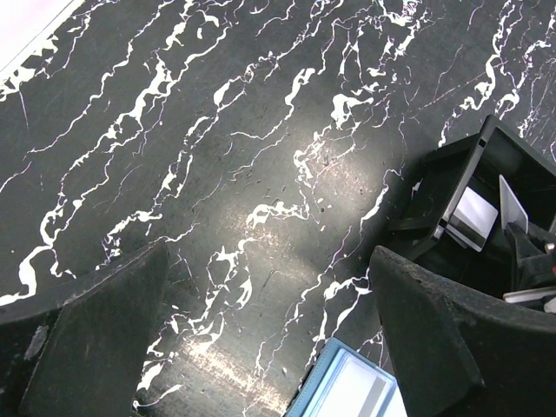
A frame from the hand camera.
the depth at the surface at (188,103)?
Its depth is about 32.8 centimeters.

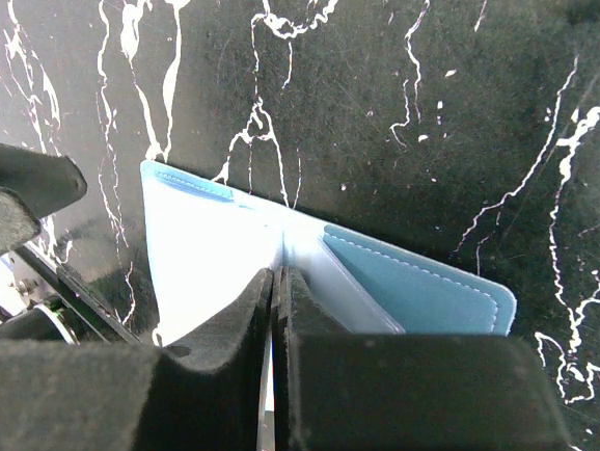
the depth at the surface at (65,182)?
Its depth is about 14.4 centimeters.

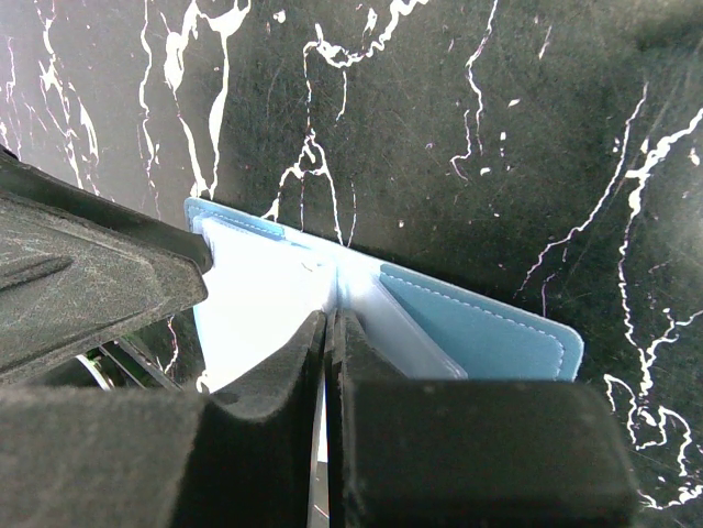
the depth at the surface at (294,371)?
Its depth is about 8.8 centimeters.

